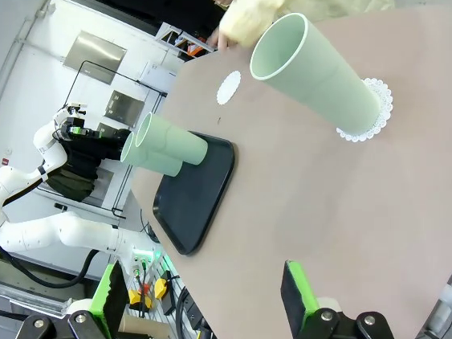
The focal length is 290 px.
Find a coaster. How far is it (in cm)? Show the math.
Location: (229, 87)
Endpoints: (218, 102), (239, 71)
Size in the image = sqrt((239 - 218)^2 + (102 - 71)^2) = 37 px
True size: about 9.6 cm
Distance from the camera = focal length * true size / size in the image = 290 * 9.6 / 37 = 75.2 cm
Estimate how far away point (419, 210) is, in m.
0.236
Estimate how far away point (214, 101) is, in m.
0.755
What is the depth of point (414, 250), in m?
0.229
